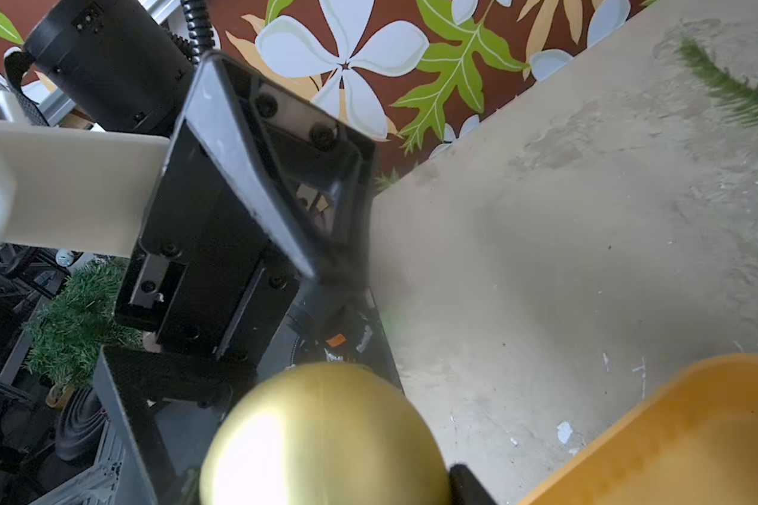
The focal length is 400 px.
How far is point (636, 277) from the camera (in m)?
0.39
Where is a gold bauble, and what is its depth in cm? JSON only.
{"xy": [326, 502], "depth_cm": 7.1}
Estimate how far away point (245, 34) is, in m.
0.58
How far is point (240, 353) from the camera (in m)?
0.18
